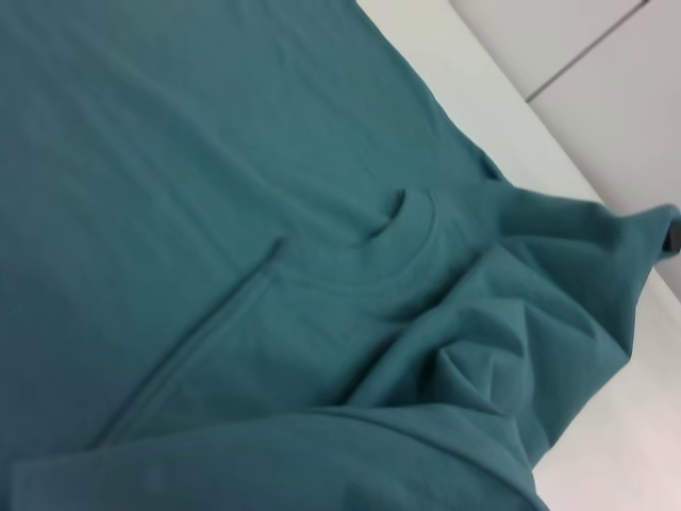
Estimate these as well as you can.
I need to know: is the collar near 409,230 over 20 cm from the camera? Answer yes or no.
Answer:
yes
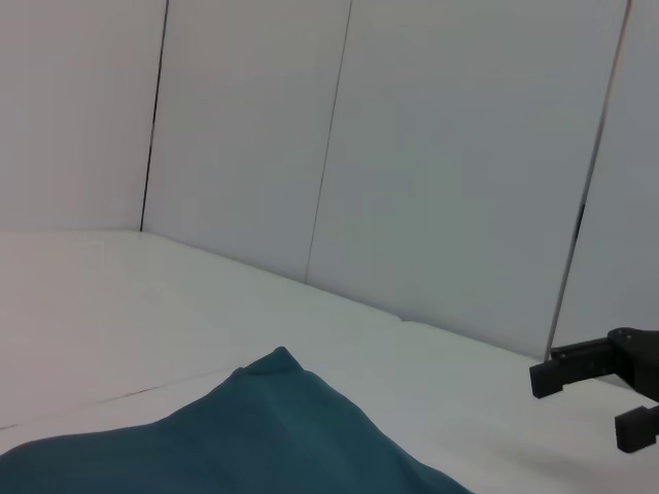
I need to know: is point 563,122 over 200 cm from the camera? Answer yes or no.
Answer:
no
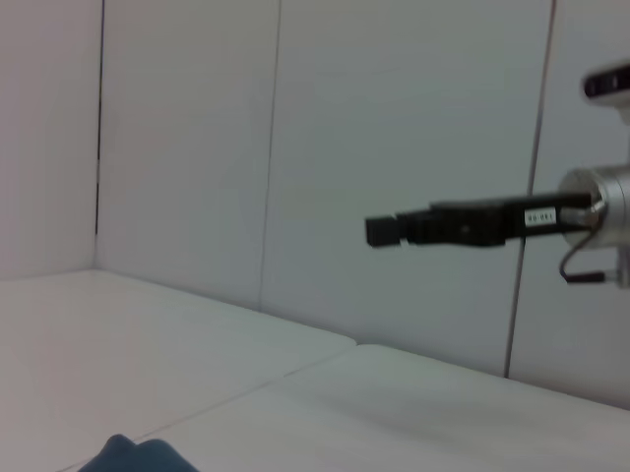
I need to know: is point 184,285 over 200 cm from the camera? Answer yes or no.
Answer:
no
